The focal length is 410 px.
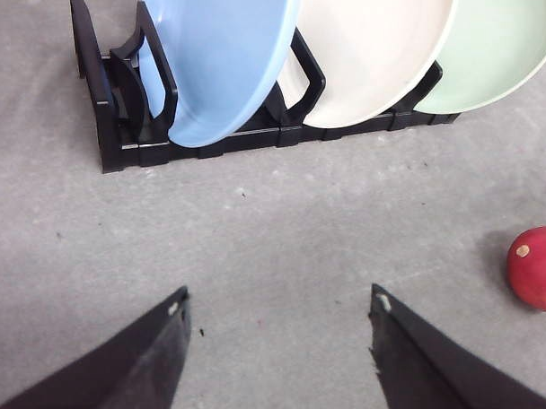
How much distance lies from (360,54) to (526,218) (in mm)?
263

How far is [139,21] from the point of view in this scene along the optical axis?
13.76 inches

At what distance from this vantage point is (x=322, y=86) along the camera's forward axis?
35.9cm

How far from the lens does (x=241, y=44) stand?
0.314m

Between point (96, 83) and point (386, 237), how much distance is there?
27.4 centimetres

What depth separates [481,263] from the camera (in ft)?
1.314

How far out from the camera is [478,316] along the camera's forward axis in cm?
36.7

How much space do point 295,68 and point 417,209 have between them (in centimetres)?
19.0

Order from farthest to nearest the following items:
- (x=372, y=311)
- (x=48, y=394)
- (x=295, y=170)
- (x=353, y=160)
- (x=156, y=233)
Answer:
1. (x=353, y=160)
2. (x=295, y=170)
3. (x=156, y=233)
4. (x=372, y=311)
5. (x=48, y=394)

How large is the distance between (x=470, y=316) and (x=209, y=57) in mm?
322

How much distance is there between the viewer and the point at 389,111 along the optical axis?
1.474 ft

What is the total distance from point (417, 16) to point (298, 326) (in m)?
0.277

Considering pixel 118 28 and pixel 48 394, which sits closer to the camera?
pixel 48 394

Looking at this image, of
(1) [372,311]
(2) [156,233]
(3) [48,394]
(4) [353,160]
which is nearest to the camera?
(3) [48,394]

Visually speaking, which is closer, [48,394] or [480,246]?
[48,394]

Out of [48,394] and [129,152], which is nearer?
[48,394]

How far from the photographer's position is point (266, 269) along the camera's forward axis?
1.095 feet

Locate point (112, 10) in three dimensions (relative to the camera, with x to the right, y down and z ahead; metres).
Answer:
(-0.173, -0.210, 0.443)

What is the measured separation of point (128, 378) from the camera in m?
0.082

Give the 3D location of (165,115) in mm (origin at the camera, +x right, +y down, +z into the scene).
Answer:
(-85, -71, 324)

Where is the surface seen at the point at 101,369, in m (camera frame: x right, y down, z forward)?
(-0.033, 0.032, 0.081)

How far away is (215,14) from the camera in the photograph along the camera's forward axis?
0.341 m

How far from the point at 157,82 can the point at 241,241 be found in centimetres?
16.6
